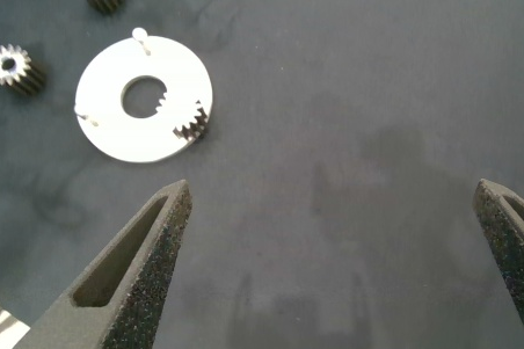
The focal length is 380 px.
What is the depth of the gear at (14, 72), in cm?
37.0
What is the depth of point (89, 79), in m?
0.385
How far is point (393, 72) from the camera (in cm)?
39.9
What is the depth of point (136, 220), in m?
0.101
